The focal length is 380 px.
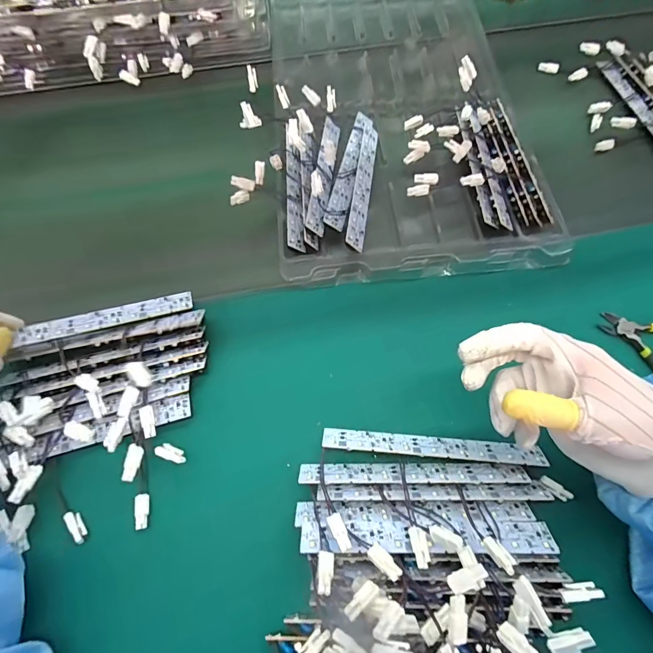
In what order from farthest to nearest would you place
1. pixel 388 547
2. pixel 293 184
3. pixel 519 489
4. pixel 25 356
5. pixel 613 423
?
1. pixel 293 184
2. pixel 25 356
3. pixel 519 489
4. pixel 388 547
5. pixel 613 423

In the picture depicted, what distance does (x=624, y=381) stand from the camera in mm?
233

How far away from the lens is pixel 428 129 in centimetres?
45.5

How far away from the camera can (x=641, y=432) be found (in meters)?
0.22

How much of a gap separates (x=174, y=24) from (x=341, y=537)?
25.08 inches

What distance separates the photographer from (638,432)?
0.729ft

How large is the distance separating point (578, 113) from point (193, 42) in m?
0.54

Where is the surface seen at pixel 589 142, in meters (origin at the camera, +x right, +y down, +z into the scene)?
(0.350, -0.244, 0.482)

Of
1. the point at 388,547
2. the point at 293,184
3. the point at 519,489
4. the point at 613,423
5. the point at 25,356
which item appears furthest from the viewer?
the point at 293,184

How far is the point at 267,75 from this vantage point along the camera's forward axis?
52.2 centimetres

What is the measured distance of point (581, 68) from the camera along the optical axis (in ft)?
1.62

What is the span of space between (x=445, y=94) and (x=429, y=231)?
9.03 inches

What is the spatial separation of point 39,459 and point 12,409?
0.157 ft

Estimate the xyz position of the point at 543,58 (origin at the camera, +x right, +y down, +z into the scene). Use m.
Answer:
(0.309, -0.382, 0.516)

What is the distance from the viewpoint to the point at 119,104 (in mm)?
495

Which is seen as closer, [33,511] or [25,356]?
[33,511]

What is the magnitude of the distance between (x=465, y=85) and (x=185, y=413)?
1.574 ft

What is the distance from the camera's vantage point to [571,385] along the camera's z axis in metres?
0.25

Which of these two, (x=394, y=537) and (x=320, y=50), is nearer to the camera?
(x=394, y=537)

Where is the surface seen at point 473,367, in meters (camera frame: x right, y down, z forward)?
(0.107, 0.029, 0.273)

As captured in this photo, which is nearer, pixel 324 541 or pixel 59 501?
pixel 324 541

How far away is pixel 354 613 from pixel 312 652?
0.03m

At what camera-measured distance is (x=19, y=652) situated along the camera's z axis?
27.1 cm
